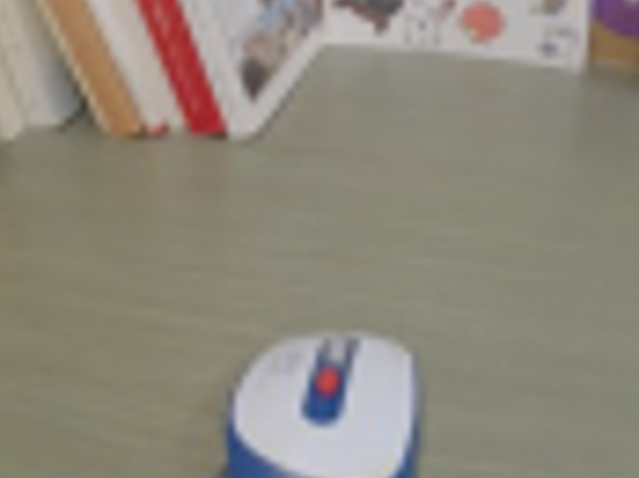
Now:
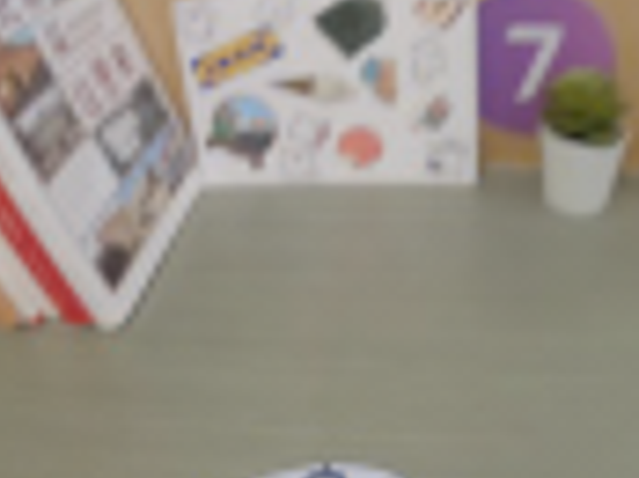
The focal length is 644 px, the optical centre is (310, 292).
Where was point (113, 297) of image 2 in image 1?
[251, 106]
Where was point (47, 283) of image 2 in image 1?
[185, 83]
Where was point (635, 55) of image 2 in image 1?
out of view
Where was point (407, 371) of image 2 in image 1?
[540, 194]
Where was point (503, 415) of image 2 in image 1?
[630, 238]
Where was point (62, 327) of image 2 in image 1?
[184, 137]
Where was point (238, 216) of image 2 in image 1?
[362, 68]
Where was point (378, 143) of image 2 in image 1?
[499, 20]
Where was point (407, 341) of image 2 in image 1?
[537, 173]
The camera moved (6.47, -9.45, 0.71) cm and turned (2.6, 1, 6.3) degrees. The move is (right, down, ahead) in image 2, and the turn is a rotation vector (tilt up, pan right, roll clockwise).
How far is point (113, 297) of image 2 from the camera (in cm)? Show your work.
Match in image 1: (251, 106)
Lens distortion: small
Without the rotation = (251, 106) rotated by (-2.6, -1, -6.3) degrees = (222, 145)
Disparity in y = 145 - 297 = -152 px
Pixels from centre = 145 - 292 = -147 px
Depth = (focal length × move down - pixels from centre × move ahead) / disparity = (644 × (-9.45) - (-147) × 0.71) / (-152) = (-6085.8 - (-104.37)) / (-152) = -5981.43 / (-152) = 39.4 cm
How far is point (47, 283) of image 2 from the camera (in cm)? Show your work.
Match in image 1: (185, 83)
Lens distortion: too large to triangulate
Estimated depth ≈ 37.3 cm
